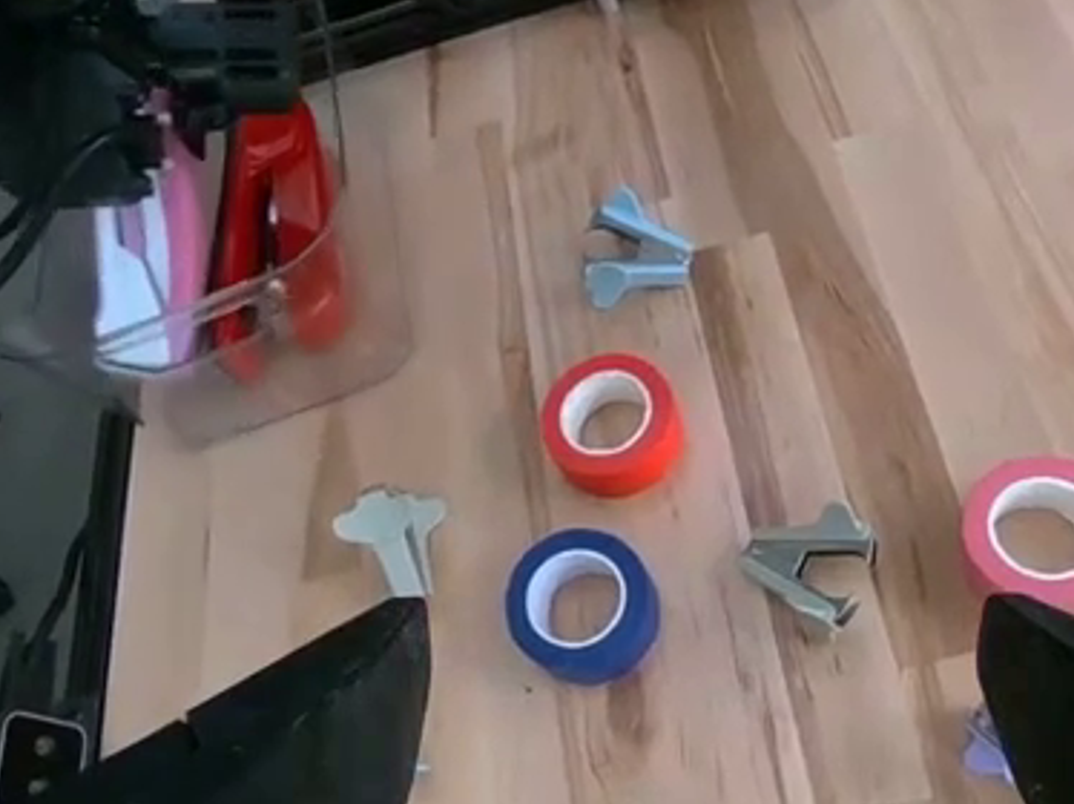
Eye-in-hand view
1. For a two-finger grasp, how wide is the red-orange tape roll at (624, 469)? Round it. Spell it out.
two inches
